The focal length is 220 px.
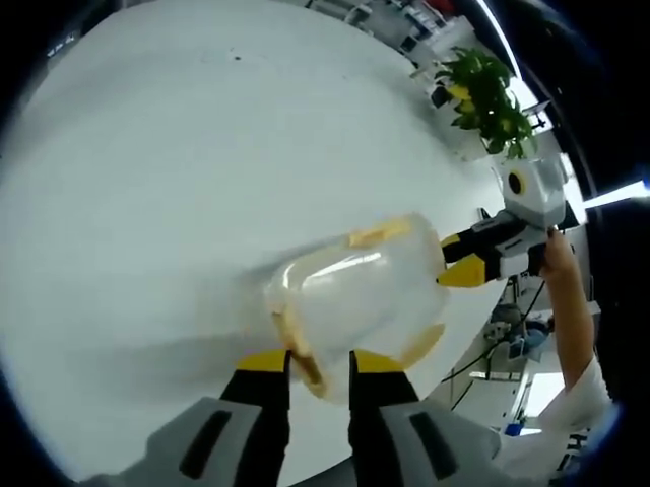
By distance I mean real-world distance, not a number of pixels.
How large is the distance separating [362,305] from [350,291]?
0.019 metres

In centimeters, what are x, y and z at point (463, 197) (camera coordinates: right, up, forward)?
(38.4, 14.8, 46.9)

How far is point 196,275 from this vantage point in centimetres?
15.5

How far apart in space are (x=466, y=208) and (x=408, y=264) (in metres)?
0.394

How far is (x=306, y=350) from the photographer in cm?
11.2

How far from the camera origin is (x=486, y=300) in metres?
0.446

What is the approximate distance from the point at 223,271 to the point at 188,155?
12.0 cm

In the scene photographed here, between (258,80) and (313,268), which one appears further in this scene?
(258,80)

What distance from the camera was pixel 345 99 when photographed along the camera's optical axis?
29.9 cm

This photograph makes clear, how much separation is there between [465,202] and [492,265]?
422 mm

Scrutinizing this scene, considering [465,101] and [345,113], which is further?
[465,101]

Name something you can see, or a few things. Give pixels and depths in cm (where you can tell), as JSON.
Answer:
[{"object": "clear plastic container", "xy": [355, 294]}, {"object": "white table", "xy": [183, 152], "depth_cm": 16.2}, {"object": "potted green plant", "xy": [488, 96]}, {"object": "yellow latch", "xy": [303, 357], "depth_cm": 11.1}]

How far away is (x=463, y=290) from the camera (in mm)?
369

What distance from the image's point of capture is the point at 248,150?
19.7 centimetres

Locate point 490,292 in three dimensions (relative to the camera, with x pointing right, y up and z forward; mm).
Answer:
(490, -117, 469)

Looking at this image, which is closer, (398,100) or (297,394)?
(297,394)

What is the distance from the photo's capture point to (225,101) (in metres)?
0.192

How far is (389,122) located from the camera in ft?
1.151
